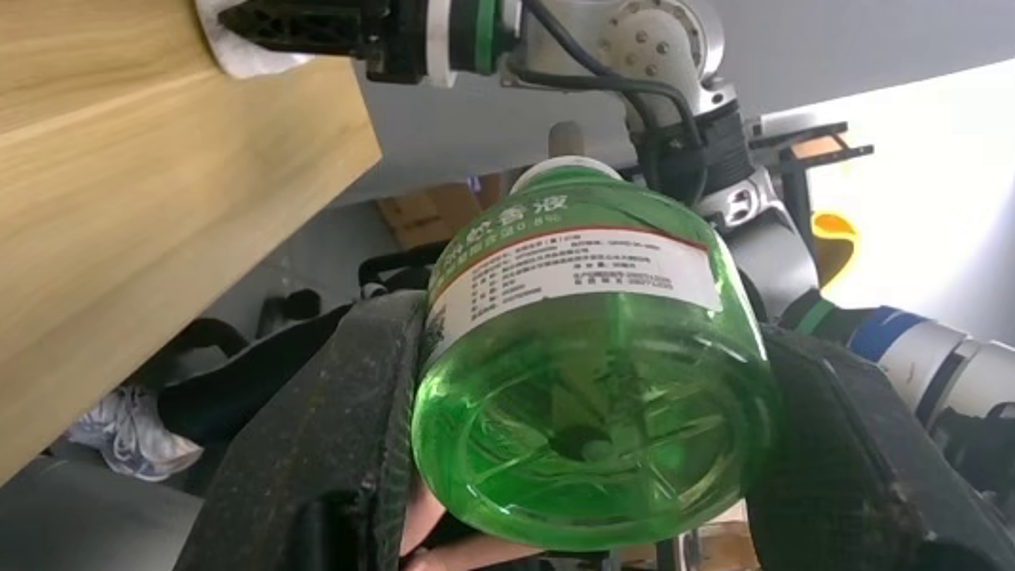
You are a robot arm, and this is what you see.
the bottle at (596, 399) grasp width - 4 cm
